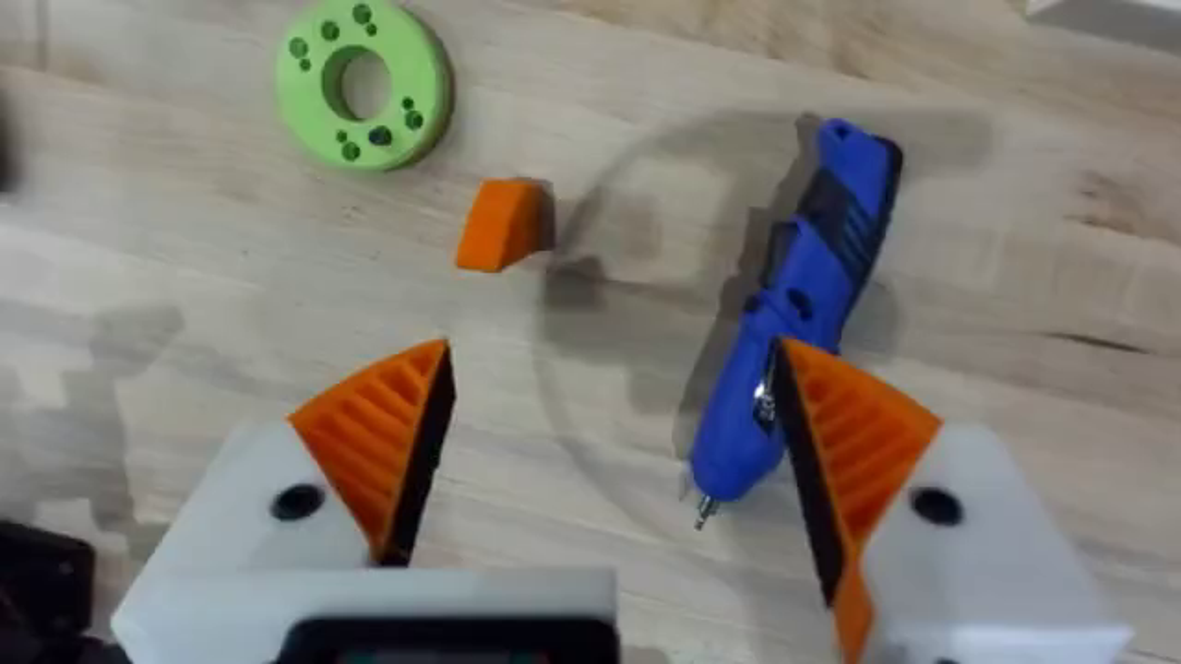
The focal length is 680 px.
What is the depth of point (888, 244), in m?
0.363
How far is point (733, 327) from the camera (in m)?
0.379
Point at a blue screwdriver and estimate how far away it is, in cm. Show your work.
Pixel: (825, 242)
Endpoints: (743, 313), (836, 350)
Span in pixels = √((836 - 743)² + (350 - 313)²) = 100 px
Physical span ≈ 5.0 cm
Distance = focal length × physical span / span in pixels = 680 × 5.0 / 100 = 34.0 cm
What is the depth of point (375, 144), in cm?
35.0
